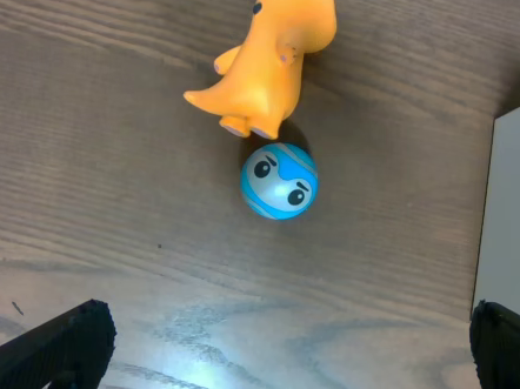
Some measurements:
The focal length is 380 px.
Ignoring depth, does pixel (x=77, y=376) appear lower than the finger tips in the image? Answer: yes
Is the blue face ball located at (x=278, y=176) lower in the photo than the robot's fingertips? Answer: no
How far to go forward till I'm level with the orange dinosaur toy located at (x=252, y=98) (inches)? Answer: about 8.1 inches
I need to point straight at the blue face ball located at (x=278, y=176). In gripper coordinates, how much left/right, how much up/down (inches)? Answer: left 0.2 inches, then down 1.5 inches
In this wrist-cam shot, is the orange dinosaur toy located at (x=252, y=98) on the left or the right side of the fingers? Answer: left
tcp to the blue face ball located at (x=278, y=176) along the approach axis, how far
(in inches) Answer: about 6.8 inches
